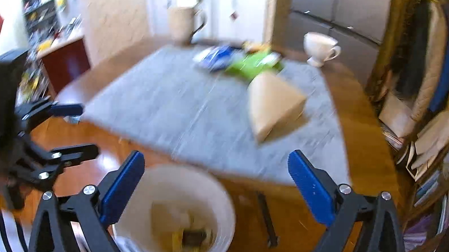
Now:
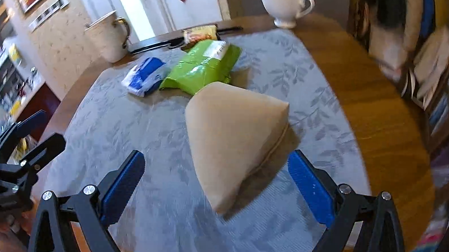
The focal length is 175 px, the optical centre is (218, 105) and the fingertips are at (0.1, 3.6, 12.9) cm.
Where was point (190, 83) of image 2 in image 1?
[251, 72]
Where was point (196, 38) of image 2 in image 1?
[257, 48]
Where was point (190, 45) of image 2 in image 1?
[252, 50]
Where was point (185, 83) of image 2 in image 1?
[246, 72]
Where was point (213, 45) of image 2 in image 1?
[270, 55]
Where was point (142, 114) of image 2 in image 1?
[207, 81]
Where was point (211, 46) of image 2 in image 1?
[269, 55]
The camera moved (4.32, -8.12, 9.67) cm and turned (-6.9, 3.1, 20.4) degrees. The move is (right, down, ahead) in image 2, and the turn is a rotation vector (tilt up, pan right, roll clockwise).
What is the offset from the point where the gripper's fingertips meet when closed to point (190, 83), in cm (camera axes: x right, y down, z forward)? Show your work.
Same point in image 1: (251, 72)
Lens distortion: small
With the camera's turn undone = (251, 72) rotated by (6.9, -3.1, -20.4) degrees = (225, 42)
Shift in y = 42 − 83 = -41 px
Pixels from centre = 42 − 105 = -63 px
Depth = (focal length × move down − pixels from centre × move ahead) / shift = (175 × (-8.12) − (-63) × 9.67) / (-41) = (-1421 − (-609.21)) / (-41) = -811.79 / (-41) = 19.8 cm
Right of the camera = (x − centre x) × depth / focal length = (190 − 218) × 19.8 / 175 = -3.2 cm
Down from the camera = (y − centre y) × depth / focal length = (83 − 105) × 19.8 / 175 = -2.5 cm
Offset = (right, down, depth) − fingertips = (-3.2, -2.5, 19.8) − (0.1, 3.6, 12.9) = (-3.3, -6.1, 6.9) cm
Between the fingers? no
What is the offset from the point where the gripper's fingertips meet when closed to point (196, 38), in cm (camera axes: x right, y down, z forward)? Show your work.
Same point in image 1: (257, 48)
Lens distortion: too large to triangulate
Estimated depth ≈ 26.5 cm
Right of the camera ≈ -3.5 cm
Down from the camera ≈ -10.8 cm
Offset = (right, down, depth) − fingertips = (-3.5, -10.8, 26.5) − (0.1, 3.6, 12.9) = (-3.6, -14.4, 13.6) cm
Between the fingers? no
